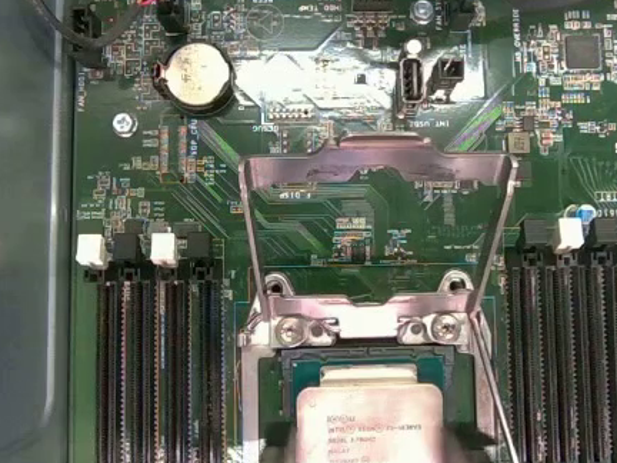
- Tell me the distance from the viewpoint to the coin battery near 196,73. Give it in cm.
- roughly 17.5 cm
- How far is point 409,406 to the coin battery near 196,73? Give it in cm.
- roughly 11.8 cm
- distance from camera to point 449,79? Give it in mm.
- roughly 170 mm
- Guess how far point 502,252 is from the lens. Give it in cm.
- roughly 17.3 cm
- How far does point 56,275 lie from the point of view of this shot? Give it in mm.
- roughly 172 mm
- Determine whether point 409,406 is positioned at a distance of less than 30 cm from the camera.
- yes
